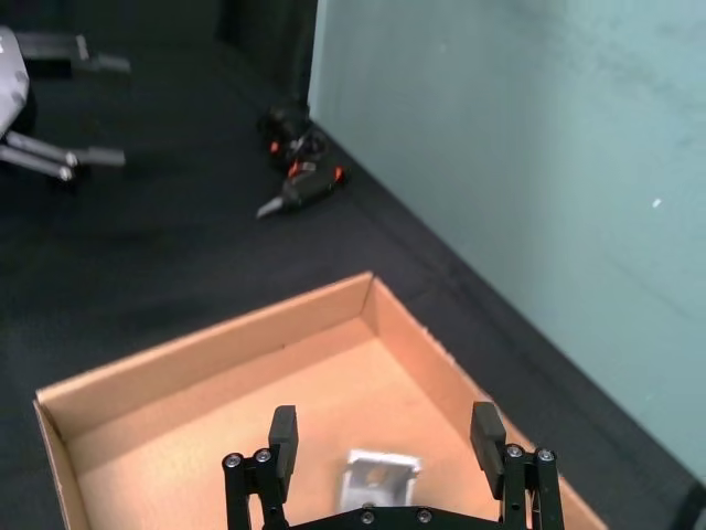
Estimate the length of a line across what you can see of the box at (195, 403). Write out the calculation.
Real size ≈ 23.0 cm
Edges: (36, 409), (483, 395)
Size in pixels = √((483 − 36)² + (409 − 395)²) = 447 px
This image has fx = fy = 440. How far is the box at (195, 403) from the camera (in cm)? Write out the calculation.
Distance = focal length × real size ÷ size in pixels = 440 × 23.0 ÷ 447 = 22.6 cm
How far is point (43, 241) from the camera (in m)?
0.311
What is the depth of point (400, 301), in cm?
35.1
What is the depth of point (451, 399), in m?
0.274
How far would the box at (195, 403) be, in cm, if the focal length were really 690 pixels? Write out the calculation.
Distance = focal length × real size ÷ size in pixels = 690 × 23.0 ÷ 447 = 35.5 cm
